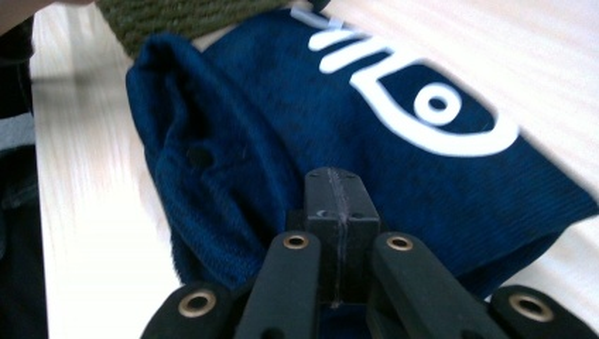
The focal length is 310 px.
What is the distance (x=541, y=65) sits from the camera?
0.230 meters

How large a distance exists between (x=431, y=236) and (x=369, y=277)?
3.9cm

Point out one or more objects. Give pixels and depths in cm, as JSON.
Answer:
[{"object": "cloth", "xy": [283, 127], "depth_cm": 14.9}]

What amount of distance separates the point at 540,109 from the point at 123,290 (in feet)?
0.925

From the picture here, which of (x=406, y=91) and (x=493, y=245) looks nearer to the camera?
(x=493, y=245)

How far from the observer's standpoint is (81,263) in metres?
0.179

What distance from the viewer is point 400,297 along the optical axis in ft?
0.184

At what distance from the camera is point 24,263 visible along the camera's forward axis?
225 mm

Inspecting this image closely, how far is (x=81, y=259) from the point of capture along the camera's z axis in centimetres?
18.0

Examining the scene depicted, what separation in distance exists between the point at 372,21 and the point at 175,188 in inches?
9.76

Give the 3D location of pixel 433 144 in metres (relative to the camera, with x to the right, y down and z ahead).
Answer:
(0.059, -0.011, 0.134)

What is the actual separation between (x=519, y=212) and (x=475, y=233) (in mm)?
20

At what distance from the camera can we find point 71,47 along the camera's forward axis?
336 mm

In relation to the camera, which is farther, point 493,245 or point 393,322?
point 493,245

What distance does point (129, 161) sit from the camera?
8.73 inches

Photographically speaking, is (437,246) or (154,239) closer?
(437,246)

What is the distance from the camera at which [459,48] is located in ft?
0.823

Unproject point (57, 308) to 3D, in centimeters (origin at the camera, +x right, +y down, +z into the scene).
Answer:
(-13.0, 7.5, 16.4)
